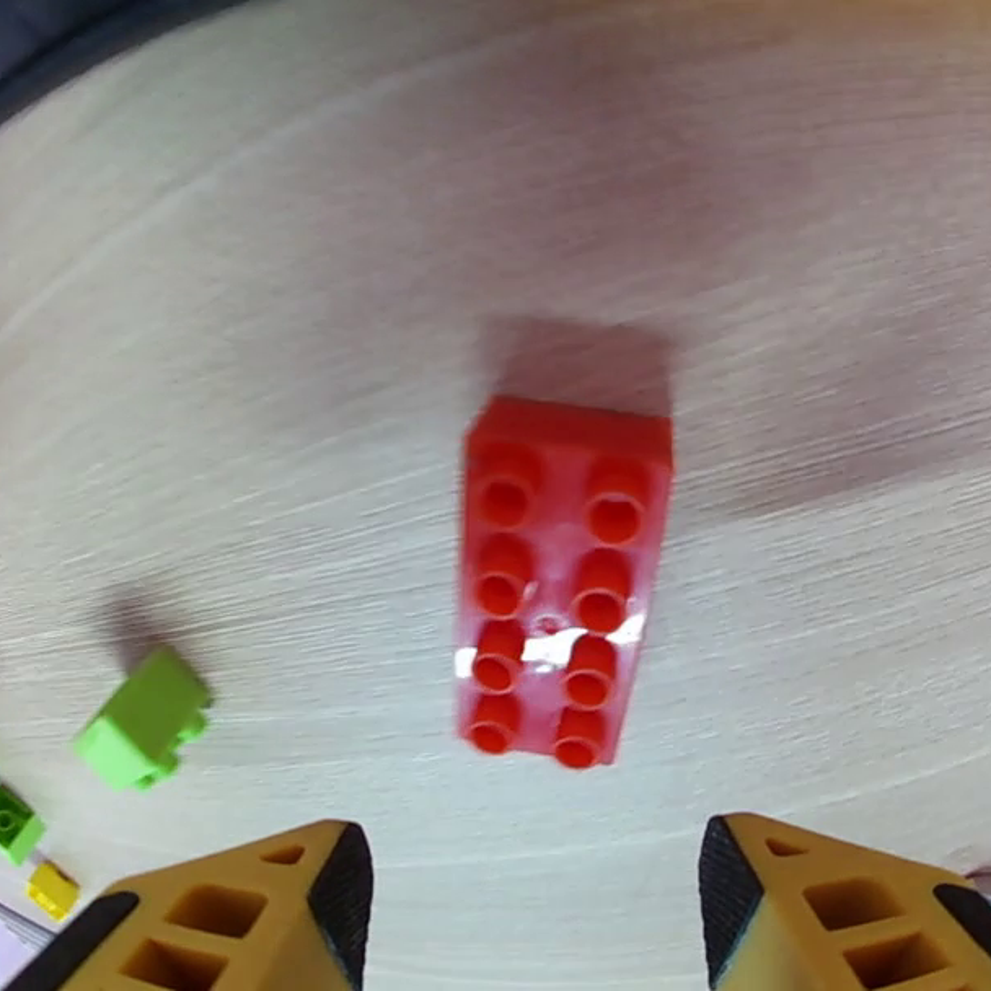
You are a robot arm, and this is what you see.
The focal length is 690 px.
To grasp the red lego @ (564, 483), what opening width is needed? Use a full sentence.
The breadth of the red lego @ (564, 483) is about 3.0 cm.
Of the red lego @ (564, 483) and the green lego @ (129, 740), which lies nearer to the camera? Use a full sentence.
Of the two, the red lego @ (564, 483) and the green lego @ (129, 740), the one nearest the camera is the red lego.
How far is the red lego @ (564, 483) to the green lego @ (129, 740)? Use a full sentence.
Measured in 3D, the distance from the red lego @ (564, 483) to the green lego @ (129, 740) is 12.6 cm.
